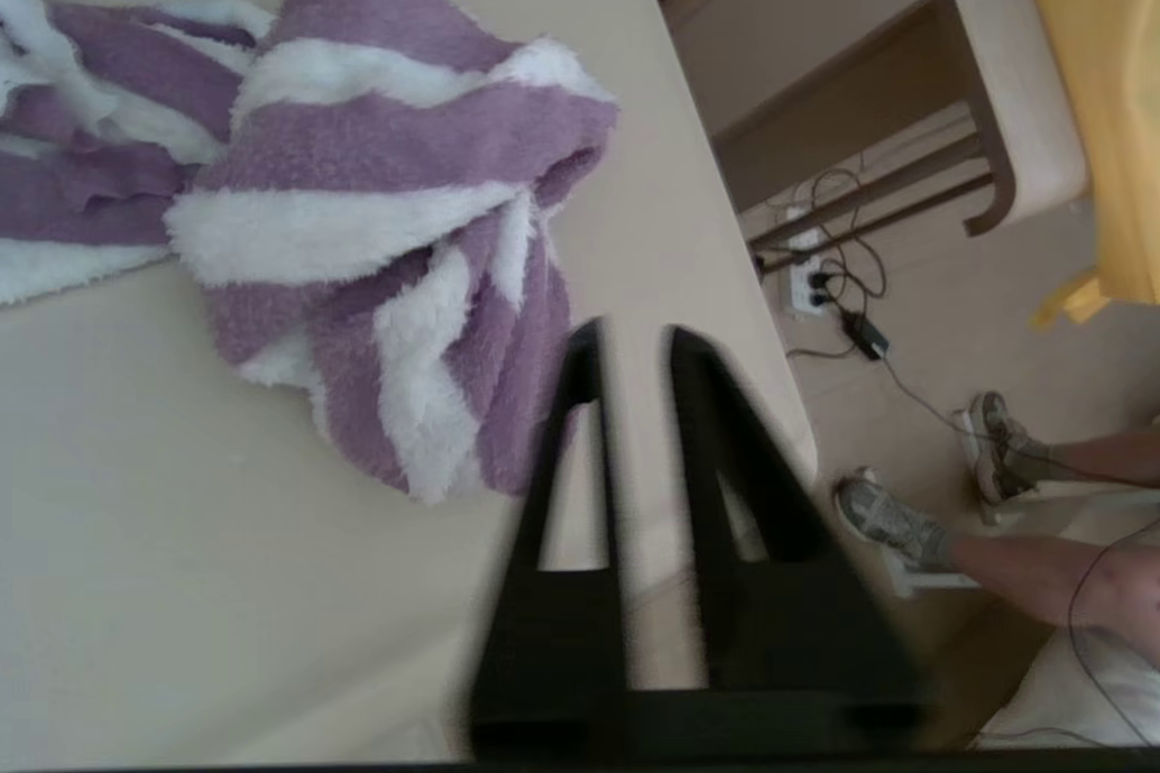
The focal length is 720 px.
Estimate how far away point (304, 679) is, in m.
0.223
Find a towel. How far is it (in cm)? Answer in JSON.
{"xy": [359, 227], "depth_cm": 18.2}
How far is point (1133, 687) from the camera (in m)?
0.882
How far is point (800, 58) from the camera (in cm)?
66.8
